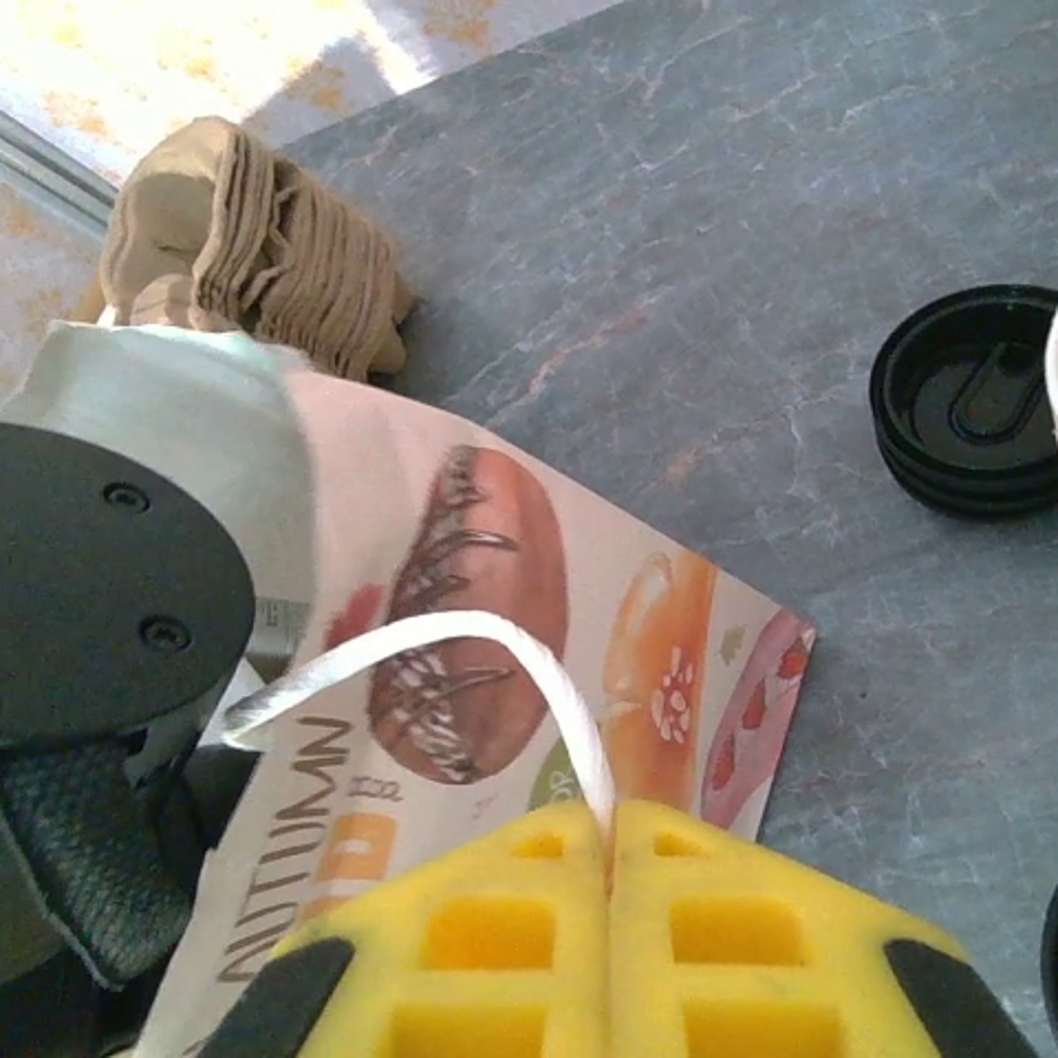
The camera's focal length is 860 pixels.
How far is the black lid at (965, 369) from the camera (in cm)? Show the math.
Actual span ≈ 9.0 cm
Endpoints: (961, 291), (974, 514)
Span in the image = √((974 - 961)² + (514 - 291)²) = 223 px
Depth = focal length × actual span / span in the image = 860 × 9.0 / 223 = 34.7 cm
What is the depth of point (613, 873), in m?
0.074
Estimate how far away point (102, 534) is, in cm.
12.0
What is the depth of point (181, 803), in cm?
13.5
